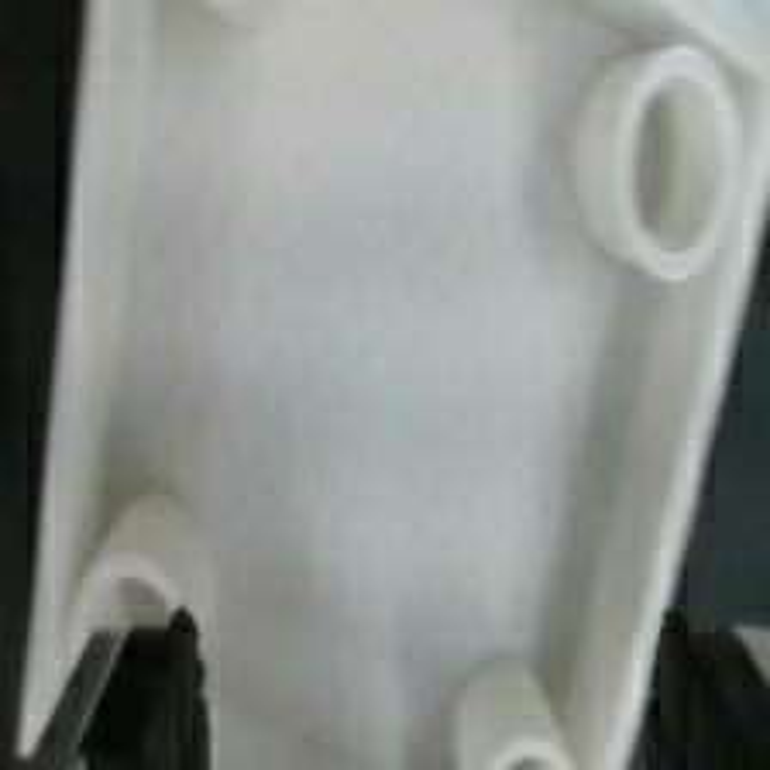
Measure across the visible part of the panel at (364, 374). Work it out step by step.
Physical size ~ 19.4 cm
Opposite edges: (58, 346), (715, 408)
Apparent size = sqrt((715 - 58)**2 + (408 - 346)**2) = 660 px
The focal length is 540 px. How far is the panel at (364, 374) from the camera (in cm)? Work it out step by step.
Depth = focal length * physical size / apparent size = 540 * 19.4 / 660 = 15.9 cm
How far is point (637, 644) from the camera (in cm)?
16.9
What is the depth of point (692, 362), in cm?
16.7
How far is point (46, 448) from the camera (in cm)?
16.9
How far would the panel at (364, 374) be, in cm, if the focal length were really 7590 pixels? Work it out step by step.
Depth = focal length * physical size / apparent size = 7590 * 19.4 / 660 = 223.1 cm
